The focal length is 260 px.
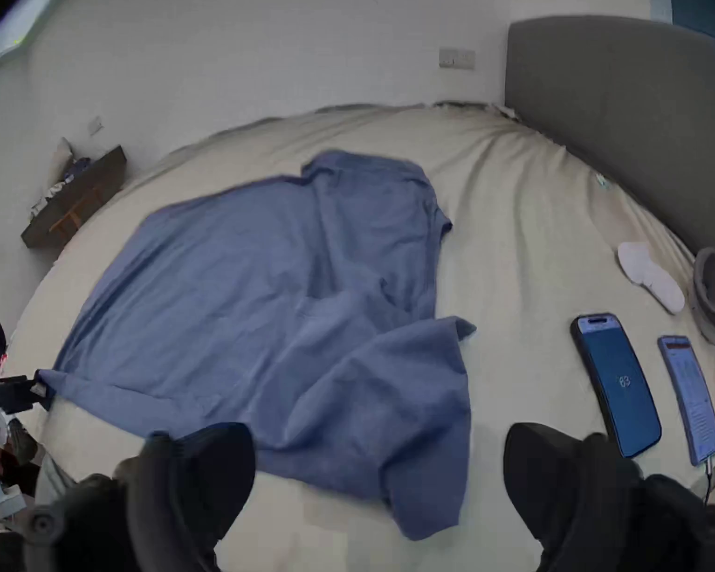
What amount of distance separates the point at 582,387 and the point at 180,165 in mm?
1322

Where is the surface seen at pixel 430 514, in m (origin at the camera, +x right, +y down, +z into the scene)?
(0.044, 0.143, 0.120)

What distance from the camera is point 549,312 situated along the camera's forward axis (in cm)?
22.3

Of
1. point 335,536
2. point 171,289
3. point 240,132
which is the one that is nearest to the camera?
point 335,536

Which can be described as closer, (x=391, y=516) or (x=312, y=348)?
(x=391, y=516)

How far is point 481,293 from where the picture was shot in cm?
25.2

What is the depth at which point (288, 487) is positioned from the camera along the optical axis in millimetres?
150

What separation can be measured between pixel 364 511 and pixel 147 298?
0.391m

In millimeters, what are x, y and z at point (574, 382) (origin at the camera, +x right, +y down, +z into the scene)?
(191, 81, 169)

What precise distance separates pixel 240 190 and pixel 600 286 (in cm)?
64.2

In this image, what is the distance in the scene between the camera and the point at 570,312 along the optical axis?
21.9 cm

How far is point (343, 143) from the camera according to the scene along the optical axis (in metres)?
0.649

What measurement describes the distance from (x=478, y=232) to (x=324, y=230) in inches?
8.08

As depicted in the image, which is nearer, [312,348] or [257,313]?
[312,348]

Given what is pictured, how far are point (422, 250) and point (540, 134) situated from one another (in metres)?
0.882

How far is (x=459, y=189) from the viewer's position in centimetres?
40.6

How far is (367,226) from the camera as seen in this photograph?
351mm

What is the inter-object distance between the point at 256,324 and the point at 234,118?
140.6 centimetres

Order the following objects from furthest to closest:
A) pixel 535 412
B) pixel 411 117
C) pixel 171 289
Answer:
1. pixel 411 117
2. pixel 171 289
3. pixel 535 412

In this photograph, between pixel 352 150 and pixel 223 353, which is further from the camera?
pixel 352 150

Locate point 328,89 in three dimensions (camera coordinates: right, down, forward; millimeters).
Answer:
(-157, -958, 1069)

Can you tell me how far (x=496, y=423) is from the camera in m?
0.163

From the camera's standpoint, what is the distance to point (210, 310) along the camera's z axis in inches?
11.09
